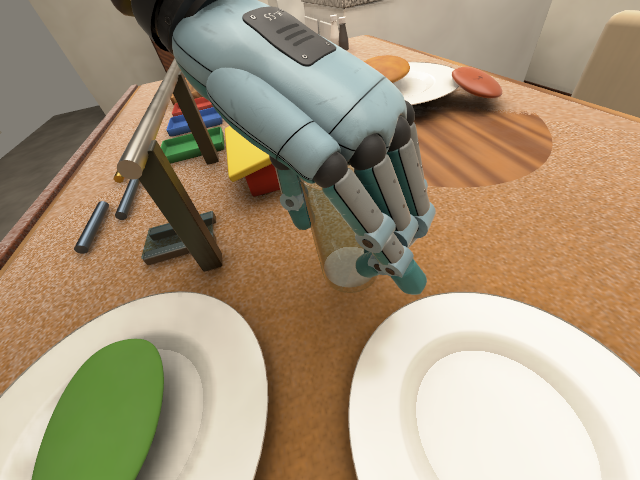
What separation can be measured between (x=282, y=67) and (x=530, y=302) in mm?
277

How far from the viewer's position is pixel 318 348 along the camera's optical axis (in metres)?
0.244

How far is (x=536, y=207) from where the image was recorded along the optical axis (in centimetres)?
32.9

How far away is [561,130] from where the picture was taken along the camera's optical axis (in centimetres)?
44.2

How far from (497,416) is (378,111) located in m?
0.214

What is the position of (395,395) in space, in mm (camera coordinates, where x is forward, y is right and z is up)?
(196, 54, -112)

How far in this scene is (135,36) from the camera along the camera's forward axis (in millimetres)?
2982

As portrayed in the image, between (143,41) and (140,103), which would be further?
(143,41)

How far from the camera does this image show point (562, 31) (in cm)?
203.8

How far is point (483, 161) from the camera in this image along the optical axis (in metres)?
0.411

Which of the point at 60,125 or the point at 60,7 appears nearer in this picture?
the point at 60,7

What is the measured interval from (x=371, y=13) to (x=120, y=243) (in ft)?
4.935

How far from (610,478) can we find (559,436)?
2.5cm

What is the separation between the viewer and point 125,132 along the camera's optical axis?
2.376 ft

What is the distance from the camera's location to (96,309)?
310 millimetres

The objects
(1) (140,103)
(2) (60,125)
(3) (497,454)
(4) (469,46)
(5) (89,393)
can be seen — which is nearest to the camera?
(3) (497,454)

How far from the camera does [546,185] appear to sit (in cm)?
35.4

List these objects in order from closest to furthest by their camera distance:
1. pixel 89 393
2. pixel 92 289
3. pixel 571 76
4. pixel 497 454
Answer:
pixel 497 454 < pixel 89 393 < pixel 92 289 < pixel 571 76

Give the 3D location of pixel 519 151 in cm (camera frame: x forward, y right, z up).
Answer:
(41.6, 30.5, 13.5)

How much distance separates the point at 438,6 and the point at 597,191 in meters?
1.517

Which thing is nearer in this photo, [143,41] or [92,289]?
[92,289]

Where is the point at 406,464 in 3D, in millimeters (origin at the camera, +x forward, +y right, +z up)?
(169, 54, -139)

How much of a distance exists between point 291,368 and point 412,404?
0.099 m
